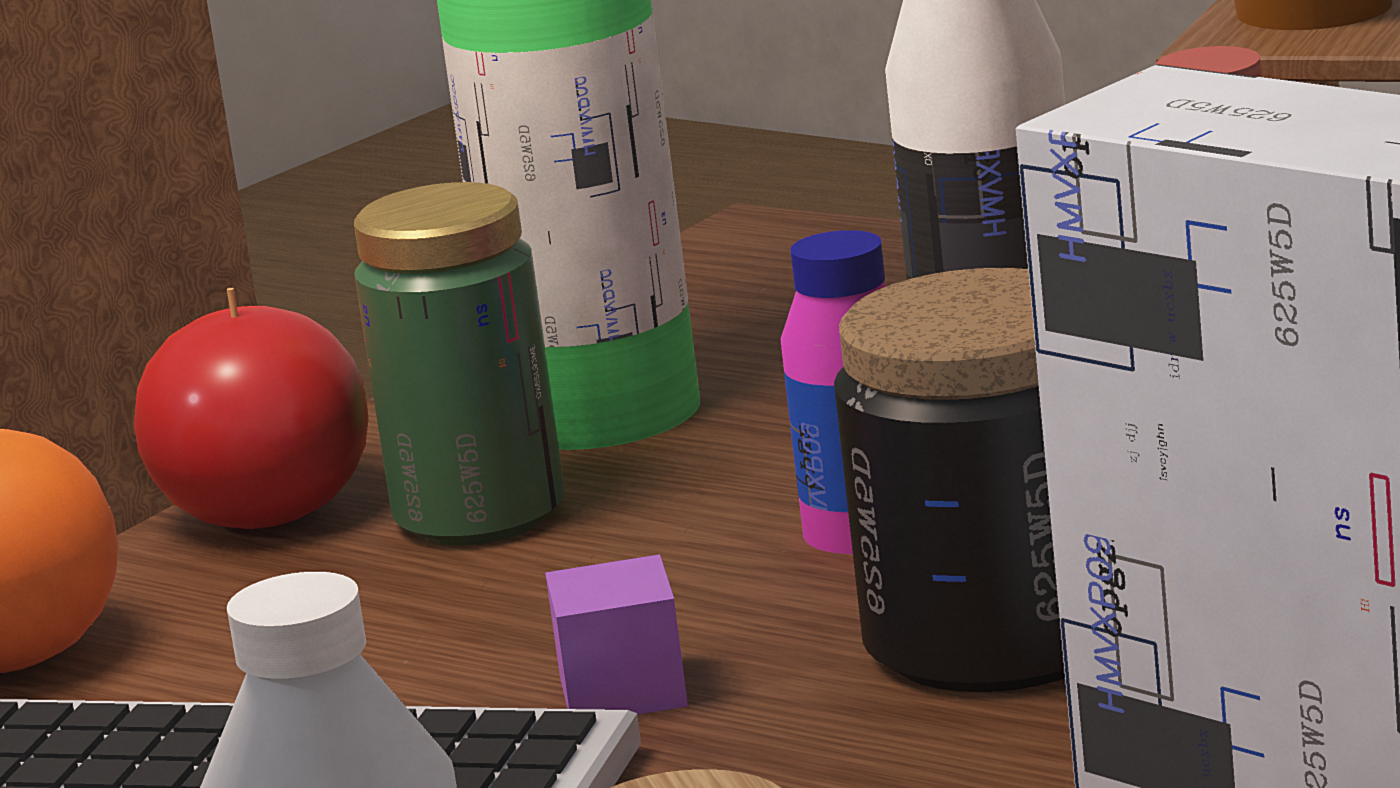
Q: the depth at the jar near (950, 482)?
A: about 111.5 centimetres
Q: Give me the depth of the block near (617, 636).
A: about 114.9 centimetres
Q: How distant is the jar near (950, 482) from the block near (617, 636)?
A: about 11.5 centimetres
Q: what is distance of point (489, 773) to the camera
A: about 109.2 centimetres
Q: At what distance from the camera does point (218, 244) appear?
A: about 182.4 centimetres
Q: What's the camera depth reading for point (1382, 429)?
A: about 95.2 centimetres
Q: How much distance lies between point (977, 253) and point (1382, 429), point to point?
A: about 34.6 centimetres
